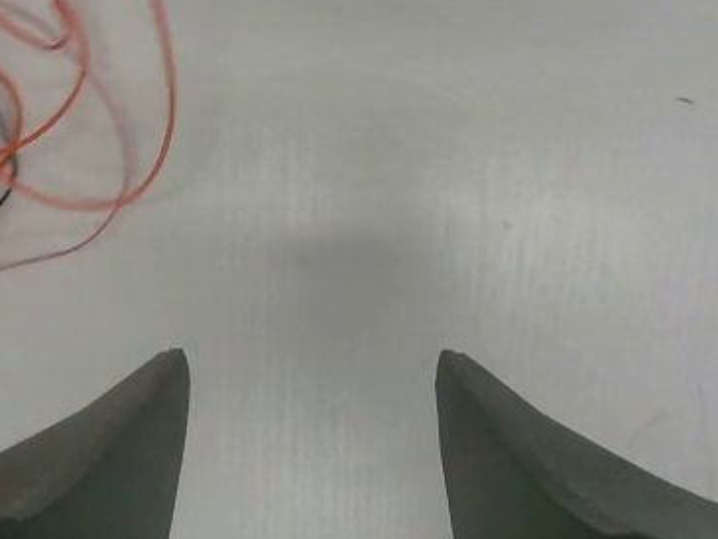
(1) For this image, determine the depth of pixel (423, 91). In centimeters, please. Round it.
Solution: 26
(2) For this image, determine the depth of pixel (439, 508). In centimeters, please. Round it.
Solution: 27
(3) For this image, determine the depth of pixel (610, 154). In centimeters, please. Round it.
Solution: 26
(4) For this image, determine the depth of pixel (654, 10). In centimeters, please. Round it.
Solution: 26
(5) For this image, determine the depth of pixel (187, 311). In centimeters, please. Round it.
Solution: 27
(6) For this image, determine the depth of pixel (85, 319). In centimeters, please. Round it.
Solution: 27
